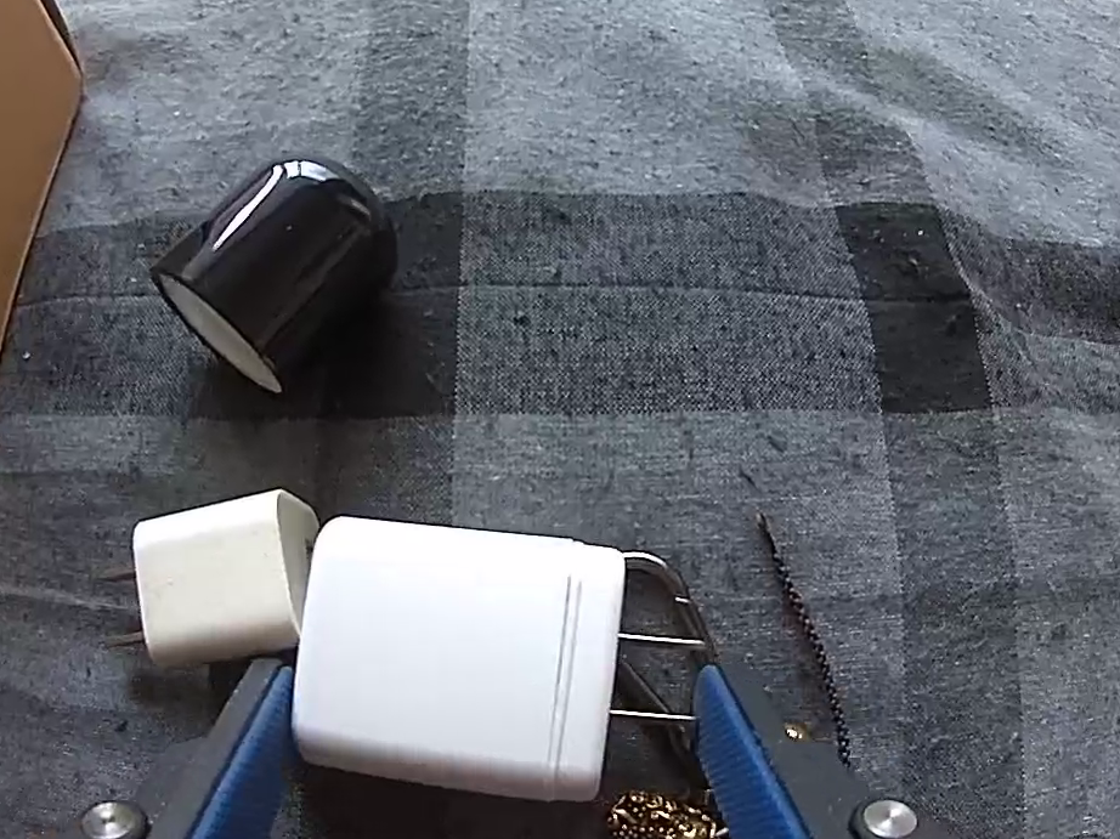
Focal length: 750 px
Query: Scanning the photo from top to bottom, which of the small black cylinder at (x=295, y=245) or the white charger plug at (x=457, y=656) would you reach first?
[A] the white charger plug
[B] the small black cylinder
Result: B
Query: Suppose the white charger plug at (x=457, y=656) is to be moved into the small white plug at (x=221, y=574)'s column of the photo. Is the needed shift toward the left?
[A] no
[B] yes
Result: B
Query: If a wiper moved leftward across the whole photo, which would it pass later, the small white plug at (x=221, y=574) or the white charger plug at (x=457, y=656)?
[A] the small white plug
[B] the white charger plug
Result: A
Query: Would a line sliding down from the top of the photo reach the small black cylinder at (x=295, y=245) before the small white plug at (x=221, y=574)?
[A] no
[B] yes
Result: B
